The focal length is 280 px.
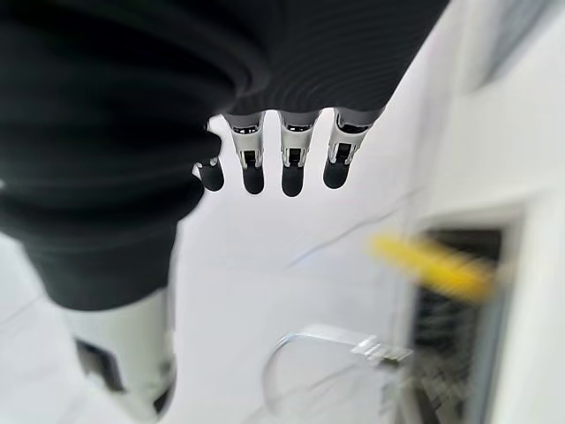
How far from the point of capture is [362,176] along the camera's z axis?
2.380 feet

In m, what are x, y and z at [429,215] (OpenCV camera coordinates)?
(0.317, -0.023, 0.546)

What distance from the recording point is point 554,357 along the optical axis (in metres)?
0.179

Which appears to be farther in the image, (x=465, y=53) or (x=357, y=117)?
(x=465, y=53)

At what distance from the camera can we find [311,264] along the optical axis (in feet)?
2.504

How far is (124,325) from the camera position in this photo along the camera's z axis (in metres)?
0.062

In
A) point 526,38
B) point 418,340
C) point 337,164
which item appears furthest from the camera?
point 418,340

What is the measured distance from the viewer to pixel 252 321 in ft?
2.649

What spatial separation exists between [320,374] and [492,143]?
0.678m

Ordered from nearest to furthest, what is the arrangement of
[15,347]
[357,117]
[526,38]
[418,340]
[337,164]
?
1. [357,117]
2. [337,164]
3. [526,38]
4. [418,340]
5. [15,347]

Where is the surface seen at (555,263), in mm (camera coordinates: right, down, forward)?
(202, 26, 192)

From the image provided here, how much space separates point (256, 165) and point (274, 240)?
2.031 feet

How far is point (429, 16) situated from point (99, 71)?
2.77 inches

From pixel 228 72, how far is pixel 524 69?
0.347m

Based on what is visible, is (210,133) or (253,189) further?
(253,189)

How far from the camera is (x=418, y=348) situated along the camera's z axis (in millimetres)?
546

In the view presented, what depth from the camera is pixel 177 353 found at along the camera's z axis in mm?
869

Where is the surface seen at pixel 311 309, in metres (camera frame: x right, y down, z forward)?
(0.117, 0.230, 0.765)

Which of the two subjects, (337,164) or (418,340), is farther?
(418,340)

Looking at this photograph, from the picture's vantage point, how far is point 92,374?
0.066 metres

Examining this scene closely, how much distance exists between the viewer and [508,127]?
284 mm

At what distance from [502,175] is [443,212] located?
7.36 inches
